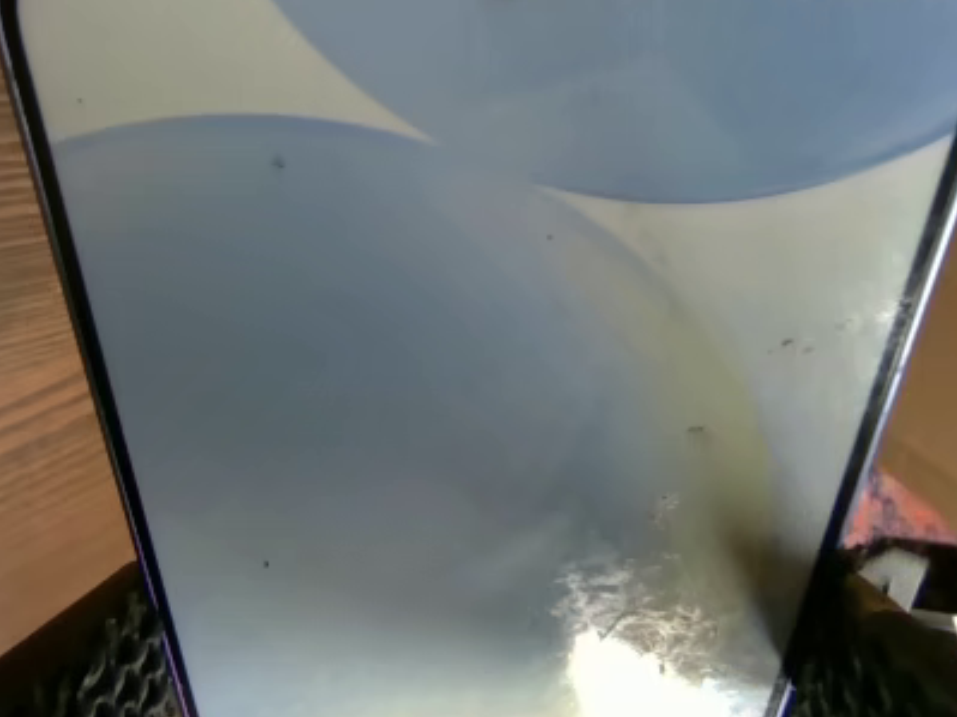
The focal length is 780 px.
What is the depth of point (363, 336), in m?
0.07
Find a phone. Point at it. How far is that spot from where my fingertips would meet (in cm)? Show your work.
Where the fingertips would meet: pixel (444, 606), depth ≈ 9.5 cm
Phone: pixel (502, 161), depth ≈ 6.1 cm
Ahead = object depth - fingertip depth = 6.1 - 9.5 = -3.4 cm
Right of the fingertips ≈ 0.5 cm
Down from the fingertips ≈ -4.7 cm
Distance = sqrt(ahead^2 + right^2 + down^2) = sqrt((-3.4)^2 + 0.5^2 + (-4.7)^2) = 5.8 cm
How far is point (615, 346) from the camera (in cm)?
6.9
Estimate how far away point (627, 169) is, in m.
0.06
